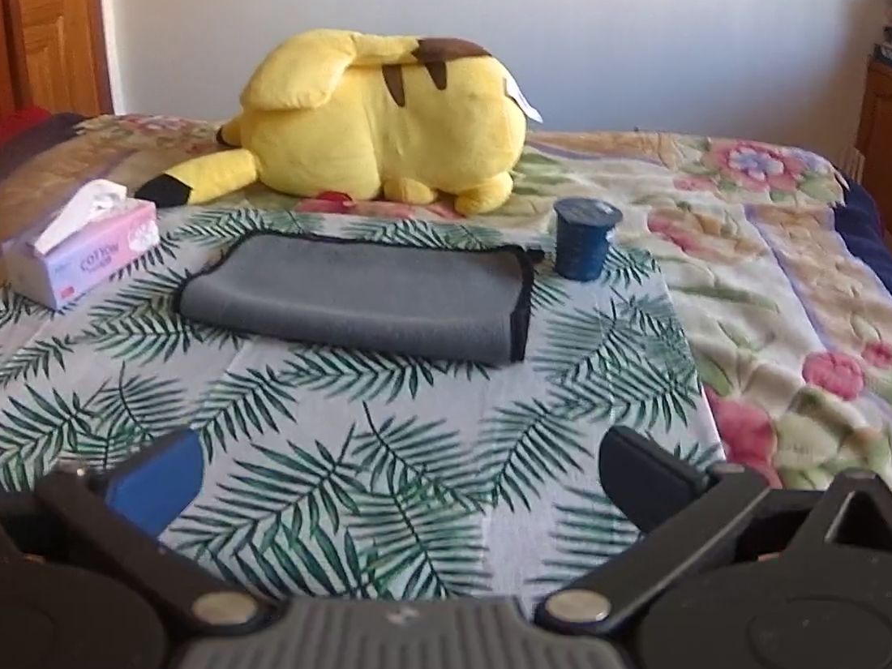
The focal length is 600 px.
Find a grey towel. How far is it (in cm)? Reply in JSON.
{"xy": [295, 288], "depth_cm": 53.2}
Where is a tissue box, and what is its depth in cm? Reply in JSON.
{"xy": [57, 276], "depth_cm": 49.8}
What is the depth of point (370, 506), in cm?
33.6
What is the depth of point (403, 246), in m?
0.636
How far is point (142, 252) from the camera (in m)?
0.604
